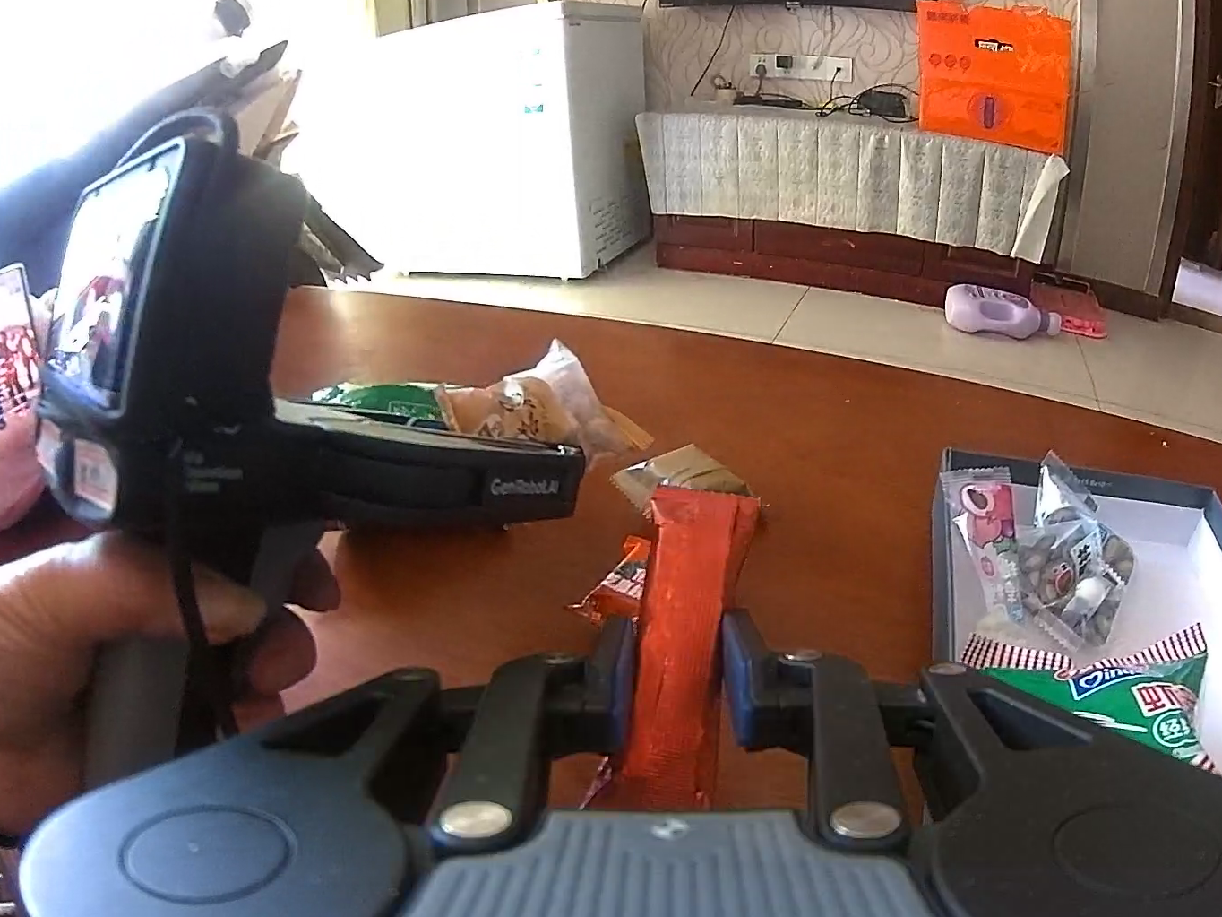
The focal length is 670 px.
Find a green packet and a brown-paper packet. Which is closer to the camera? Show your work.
Green packet: pixel (1142, 697), depth ≈ 16.4 cm
Brown-paper packet: pixel (684, 467), depth ≈ 35.4 cm
Depths: 16.4 < 35.4
Closer: green packet
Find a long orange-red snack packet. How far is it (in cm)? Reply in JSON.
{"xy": [664, 766], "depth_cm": 10.8}
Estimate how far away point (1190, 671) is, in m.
0.188
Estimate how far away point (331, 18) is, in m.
1.762
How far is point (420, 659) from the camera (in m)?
0.289
